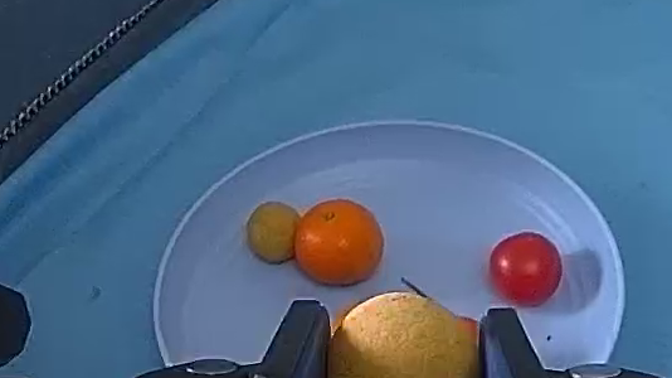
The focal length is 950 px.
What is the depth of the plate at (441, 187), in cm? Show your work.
True span ≈ 19.6 cm
Edges: (169, 241), (616, 247)
Span in pixels = √((616 − 169)² + (247 − 241)²) = 447 px
Distance = focal length × true span / span in pixels = 950 × 19.6 / 447 = 41.7 cm
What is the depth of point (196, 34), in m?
0.547
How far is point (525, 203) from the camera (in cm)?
43.2
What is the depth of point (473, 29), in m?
0.553
